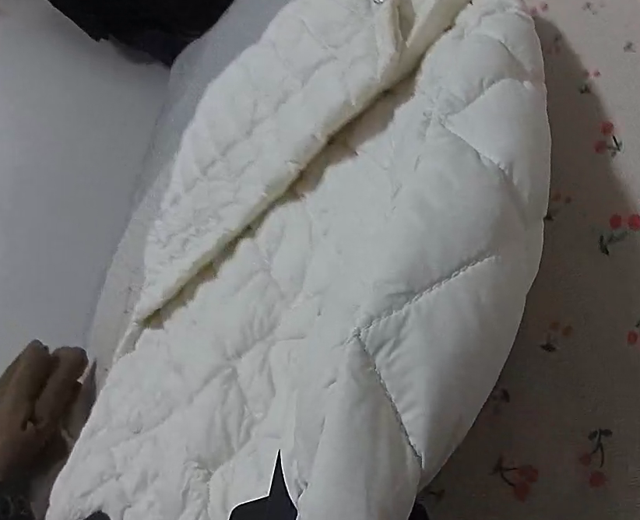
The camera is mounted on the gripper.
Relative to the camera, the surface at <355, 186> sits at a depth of 264 millimeters.
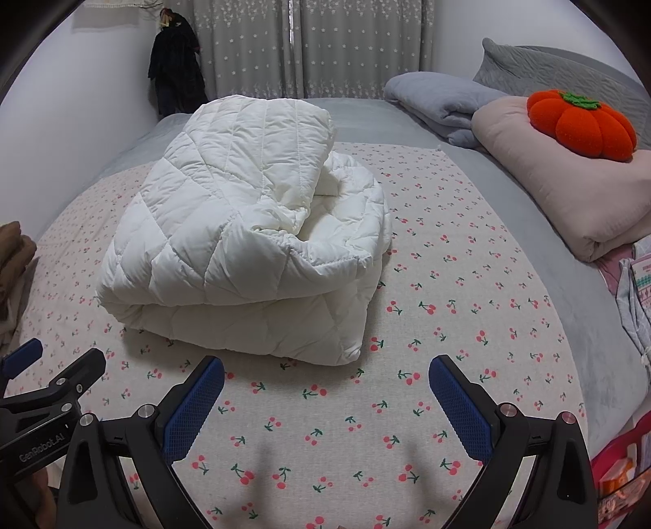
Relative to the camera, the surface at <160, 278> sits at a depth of 139 millimeters.
